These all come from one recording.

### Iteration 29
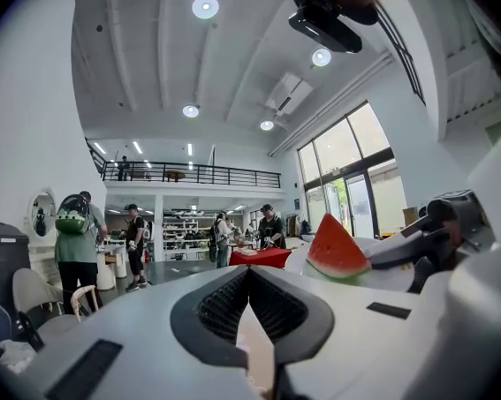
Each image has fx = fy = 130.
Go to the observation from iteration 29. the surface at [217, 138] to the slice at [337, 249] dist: 6.21 meters
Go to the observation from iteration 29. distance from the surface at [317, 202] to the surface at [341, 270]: 5.30 meters

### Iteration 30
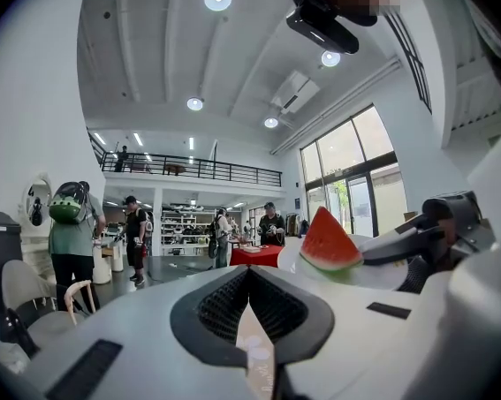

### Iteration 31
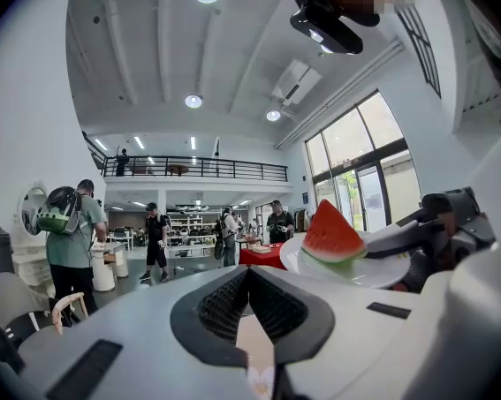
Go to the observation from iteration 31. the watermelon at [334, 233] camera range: 0.13 meters
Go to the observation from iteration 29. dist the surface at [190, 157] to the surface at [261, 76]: 4.73 meters

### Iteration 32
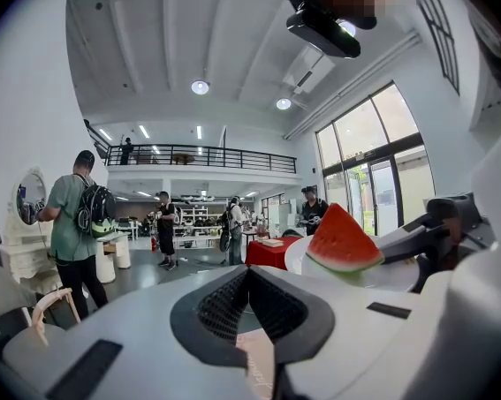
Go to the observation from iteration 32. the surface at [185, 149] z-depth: 4.59 meters
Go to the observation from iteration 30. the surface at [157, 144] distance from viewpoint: 5.28 meters
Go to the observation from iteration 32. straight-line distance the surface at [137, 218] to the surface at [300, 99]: 8.49 meters
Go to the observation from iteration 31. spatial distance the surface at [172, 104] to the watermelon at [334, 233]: 6.71 meters
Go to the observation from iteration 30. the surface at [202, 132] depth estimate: 5.09 meters
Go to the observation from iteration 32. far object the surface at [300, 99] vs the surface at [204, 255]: The surface at [300, 99]
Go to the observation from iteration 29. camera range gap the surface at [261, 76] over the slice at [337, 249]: 3.56 meters
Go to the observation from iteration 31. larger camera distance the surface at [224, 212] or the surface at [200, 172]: The surface at [200, 172]
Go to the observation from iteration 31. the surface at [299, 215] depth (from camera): 4.86 meters
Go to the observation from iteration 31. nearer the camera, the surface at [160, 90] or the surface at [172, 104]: The surface at [160, 90]
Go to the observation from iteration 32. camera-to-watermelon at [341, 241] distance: 0.11 meters
